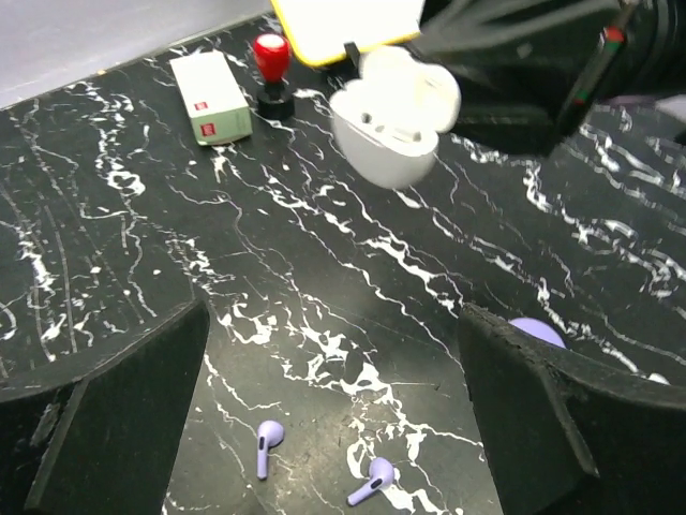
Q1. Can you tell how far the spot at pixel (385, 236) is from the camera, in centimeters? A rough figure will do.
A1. 37 cm.

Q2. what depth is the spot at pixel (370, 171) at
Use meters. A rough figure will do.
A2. 0.18 m.

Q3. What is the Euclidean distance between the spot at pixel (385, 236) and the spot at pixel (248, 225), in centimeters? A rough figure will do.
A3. 12 cm.

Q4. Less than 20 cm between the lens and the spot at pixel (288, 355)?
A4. No.

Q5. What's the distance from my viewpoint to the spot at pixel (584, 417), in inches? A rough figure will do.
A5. 3 in.

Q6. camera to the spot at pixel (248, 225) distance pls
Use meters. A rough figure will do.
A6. 0.37 m.

